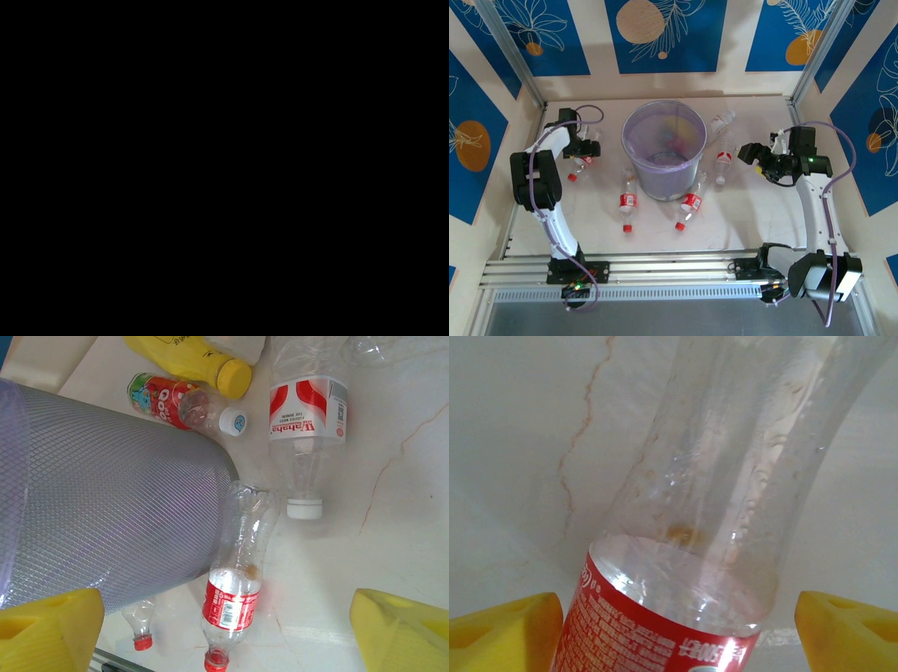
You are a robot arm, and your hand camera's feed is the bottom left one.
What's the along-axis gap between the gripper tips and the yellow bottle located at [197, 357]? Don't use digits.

Twelve inches.

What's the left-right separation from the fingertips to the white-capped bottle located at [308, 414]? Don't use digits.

Right three inches.

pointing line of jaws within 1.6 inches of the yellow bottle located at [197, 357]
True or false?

False.

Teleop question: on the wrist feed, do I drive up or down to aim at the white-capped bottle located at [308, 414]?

Up.

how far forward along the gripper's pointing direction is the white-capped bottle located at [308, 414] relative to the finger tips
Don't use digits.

Seven inches.

